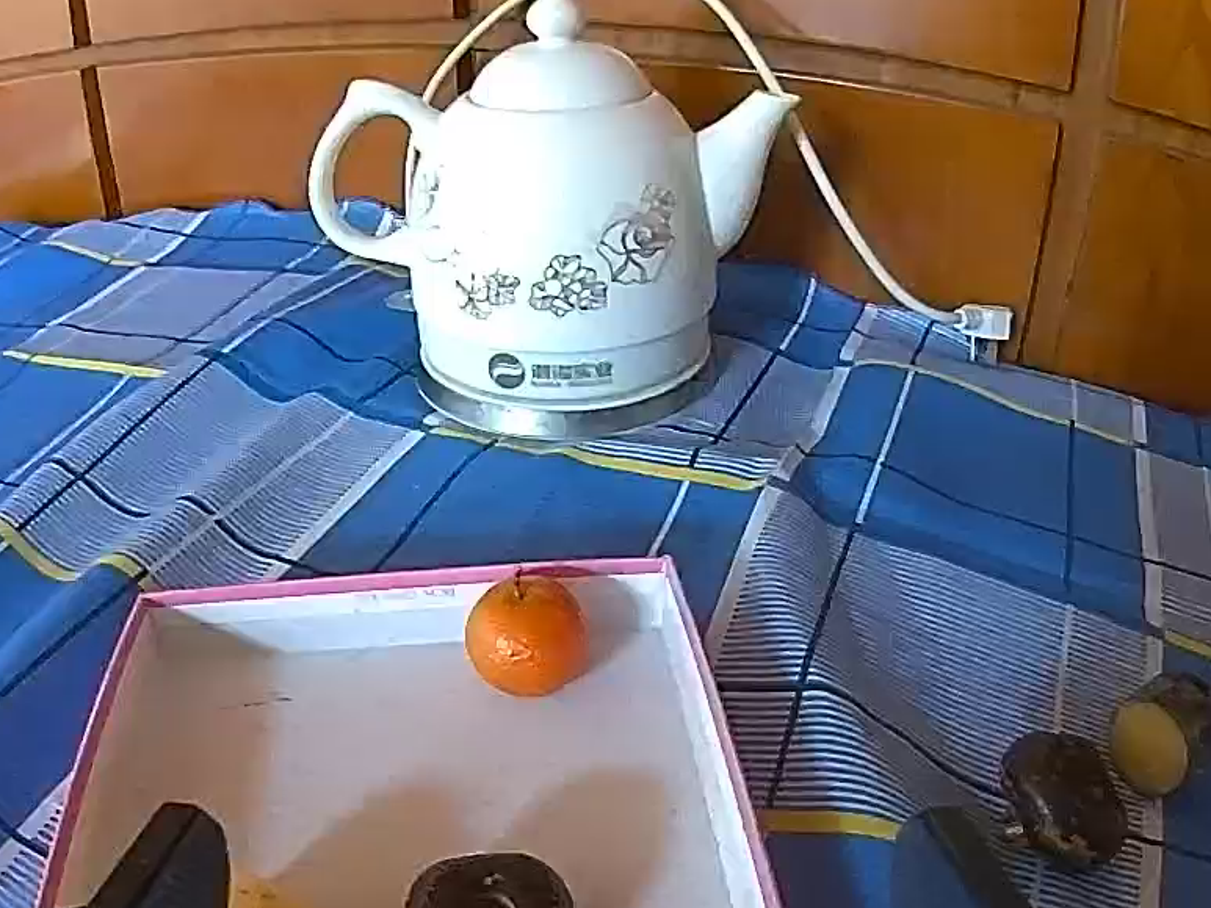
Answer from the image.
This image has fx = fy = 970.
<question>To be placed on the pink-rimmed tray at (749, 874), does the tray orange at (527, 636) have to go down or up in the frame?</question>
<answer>down</answer>
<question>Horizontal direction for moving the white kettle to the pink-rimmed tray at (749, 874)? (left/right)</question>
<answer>right</answer>
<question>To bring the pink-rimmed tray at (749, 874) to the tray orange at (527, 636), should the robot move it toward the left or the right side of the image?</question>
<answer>left</answer>
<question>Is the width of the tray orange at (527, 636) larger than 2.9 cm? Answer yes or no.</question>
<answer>Yes.</answer>
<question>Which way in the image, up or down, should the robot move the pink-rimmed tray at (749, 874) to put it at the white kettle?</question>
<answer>up</answer>
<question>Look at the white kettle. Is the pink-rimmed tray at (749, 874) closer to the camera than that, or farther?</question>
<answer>closer</answer>
